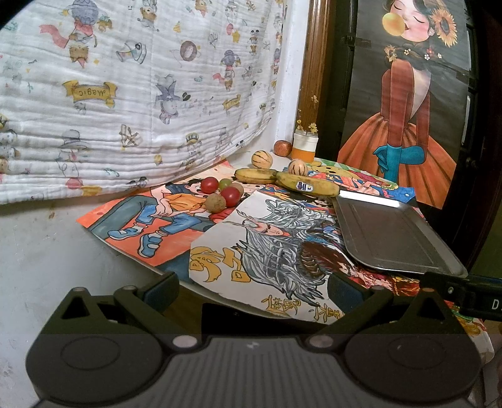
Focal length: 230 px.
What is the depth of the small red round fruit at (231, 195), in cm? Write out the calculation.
Real size ≈ 3.0 cm
Endpoints: (226, 187), (236, 204)
Apparent size = sqrt((236 - 226)^2 + (204 - 187)^2) = 20 px
Distance from the camera = focal length * real size / apparent size = 230 * 3.0 / 20 = 34.5 cm
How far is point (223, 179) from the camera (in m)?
0.395
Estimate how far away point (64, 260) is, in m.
0.208
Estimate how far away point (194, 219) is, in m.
0.292
